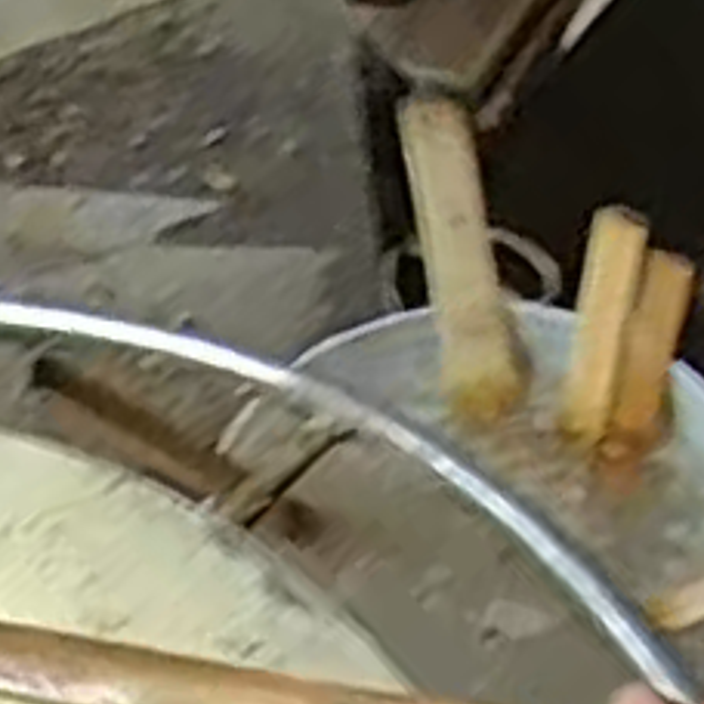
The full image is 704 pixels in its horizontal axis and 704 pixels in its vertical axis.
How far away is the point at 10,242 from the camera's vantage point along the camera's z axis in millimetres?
1005

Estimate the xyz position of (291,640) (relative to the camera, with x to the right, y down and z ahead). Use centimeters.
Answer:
(-2.2, 10.4, 61.7)

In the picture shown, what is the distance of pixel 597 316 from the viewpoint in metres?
0.926

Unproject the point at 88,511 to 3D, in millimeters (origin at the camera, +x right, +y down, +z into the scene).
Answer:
(-101, 61, 658)

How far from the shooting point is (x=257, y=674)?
0.602 metres

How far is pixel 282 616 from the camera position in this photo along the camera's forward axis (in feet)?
2.040

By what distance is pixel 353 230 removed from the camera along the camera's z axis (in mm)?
1065

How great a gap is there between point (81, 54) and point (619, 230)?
0.996 ft

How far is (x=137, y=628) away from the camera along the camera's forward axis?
623 mm

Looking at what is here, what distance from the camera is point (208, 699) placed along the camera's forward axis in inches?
23.41

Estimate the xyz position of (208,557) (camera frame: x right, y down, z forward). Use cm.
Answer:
(-5.3, 7.6, 63.9)

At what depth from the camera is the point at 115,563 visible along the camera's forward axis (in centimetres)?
63.9

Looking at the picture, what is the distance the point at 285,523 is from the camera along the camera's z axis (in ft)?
3.106

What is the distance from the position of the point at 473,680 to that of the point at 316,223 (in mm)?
323
